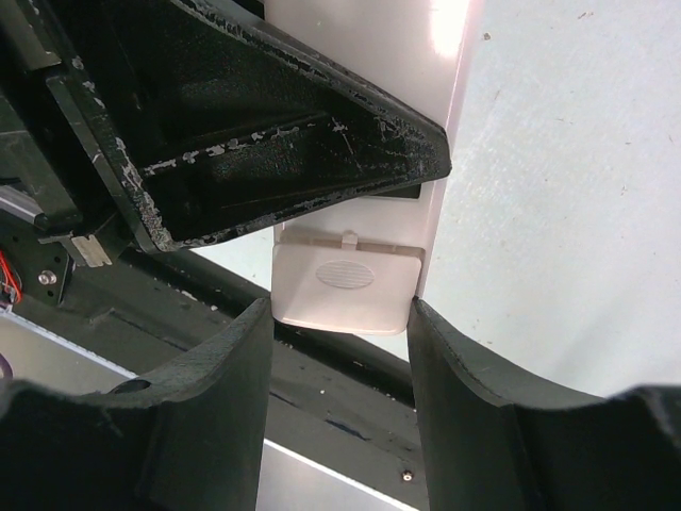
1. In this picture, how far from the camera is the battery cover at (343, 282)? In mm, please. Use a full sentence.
In camera coordinates, the battery cover at (343, 282) has a depth of 139 mm.
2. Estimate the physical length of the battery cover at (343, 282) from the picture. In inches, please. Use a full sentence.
The longest visible dimension of the battery cover at (343, 282) is 1.8 in.
